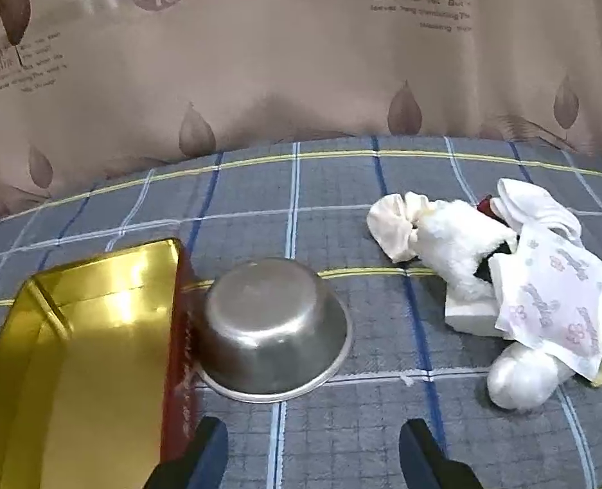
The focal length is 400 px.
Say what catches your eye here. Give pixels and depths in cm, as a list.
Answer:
- open gold tin (75,383): 27.6 cm
- upside-down steel bowl (274,335): 25.3 cm

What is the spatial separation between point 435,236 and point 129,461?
0.272 metres

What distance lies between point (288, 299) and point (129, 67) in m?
0.404

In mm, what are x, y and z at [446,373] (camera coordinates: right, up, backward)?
(104, -89, -254)

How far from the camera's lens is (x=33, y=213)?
54.5 centimetres

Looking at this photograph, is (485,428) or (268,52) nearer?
(485,428)

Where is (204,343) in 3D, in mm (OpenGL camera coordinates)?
(-70, -69, -270)

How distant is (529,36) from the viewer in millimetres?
433

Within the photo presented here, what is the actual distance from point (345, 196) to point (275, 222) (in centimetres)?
8.9

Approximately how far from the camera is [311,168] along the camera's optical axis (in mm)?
502

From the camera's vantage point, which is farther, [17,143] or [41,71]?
[17,143]

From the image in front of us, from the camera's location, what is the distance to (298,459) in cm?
21.6

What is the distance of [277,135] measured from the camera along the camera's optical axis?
1.755 feet

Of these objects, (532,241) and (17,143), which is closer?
(532,241)

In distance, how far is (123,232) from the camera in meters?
0.447

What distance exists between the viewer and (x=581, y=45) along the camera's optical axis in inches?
16.59

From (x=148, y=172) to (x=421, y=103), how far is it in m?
0.397

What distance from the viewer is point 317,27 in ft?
1.475
